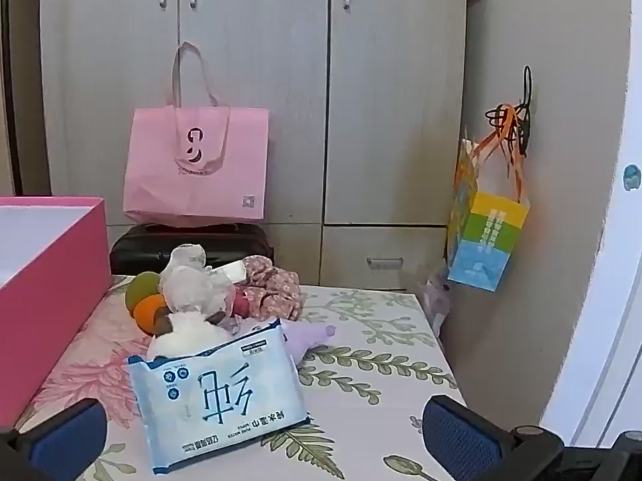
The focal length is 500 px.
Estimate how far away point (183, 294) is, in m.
0.420
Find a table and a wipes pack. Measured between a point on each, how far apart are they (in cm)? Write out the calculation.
Table: pixel (388, 458), depth: about 34.5 cm
Wipes pack: pixel (219, 395), depth: about 34.4 cm
Offset across the image: about 13.4 cm
Depth offset = 34.5 - 34.4 = 0.1 cm
Total distance = sqrt(offset across the image^2 + depth offset^2) = sqrt(13.4^2 + 0.1^2) = 13.4 cm
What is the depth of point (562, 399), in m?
0.717
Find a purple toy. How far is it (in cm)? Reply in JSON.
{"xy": [312, 336], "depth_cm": 44.4}
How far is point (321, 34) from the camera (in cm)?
104.5
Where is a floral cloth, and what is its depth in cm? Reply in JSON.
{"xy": [272, 292], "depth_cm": 52.4}
